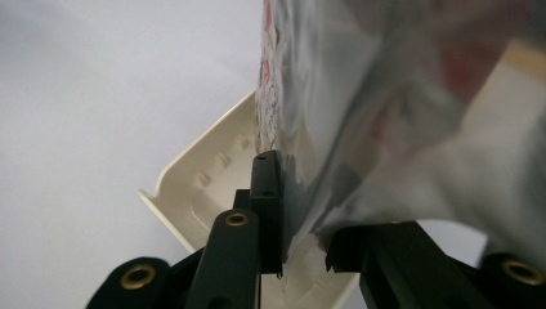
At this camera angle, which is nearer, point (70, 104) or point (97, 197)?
point (97, 197)

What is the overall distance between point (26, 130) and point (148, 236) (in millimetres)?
173

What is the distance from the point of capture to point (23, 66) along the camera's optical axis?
308 mm

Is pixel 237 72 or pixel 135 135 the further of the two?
pixel 237 72

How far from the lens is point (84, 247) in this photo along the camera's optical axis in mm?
232

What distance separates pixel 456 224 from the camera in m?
0.23

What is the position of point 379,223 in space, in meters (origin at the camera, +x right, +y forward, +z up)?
(0.028, 0.073, -0.018)

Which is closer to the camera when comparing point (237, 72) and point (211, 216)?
point (211, 216)

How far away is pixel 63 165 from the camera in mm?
262

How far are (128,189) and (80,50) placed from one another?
0.19 metres

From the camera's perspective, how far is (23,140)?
10.70 inches

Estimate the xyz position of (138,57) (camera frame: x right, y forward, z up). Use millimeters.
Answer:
(-153, 319, 113)

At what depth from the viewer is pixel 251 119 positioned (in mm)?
256

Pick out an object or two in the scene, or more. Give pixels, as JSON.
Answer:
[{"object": "bag", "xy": [398, 116]}]

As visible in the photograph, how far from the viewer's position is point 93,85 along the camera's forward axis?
301 mm

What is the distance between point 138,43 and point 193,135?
14.8 centimetres

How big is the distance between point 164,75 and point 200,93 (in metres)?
0.05

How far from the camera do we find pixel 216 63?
31.7 centimetres
